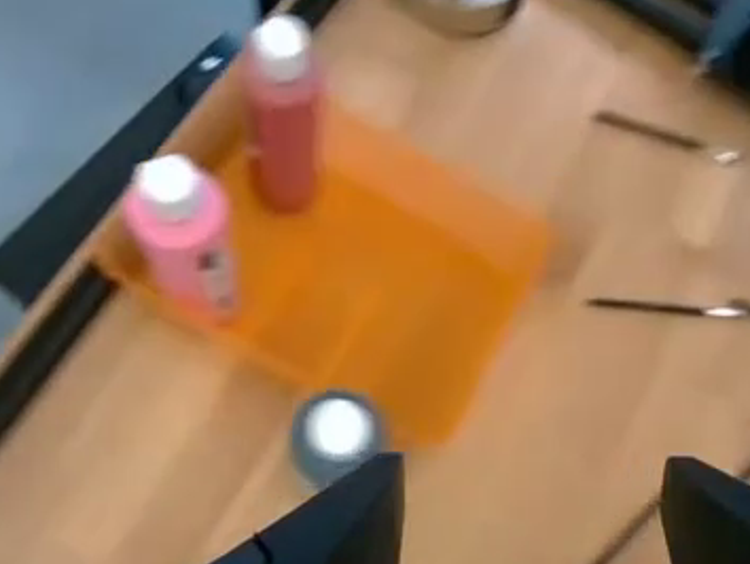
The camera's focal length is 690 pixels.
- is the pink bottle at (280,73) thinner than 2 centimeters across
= No
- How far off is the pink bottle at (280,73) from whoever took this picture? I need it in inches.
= 15.1
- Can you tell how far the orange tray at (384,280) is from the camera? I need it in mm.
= 526
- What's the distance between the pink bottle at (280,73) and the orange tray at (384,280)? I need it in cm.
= 17.9
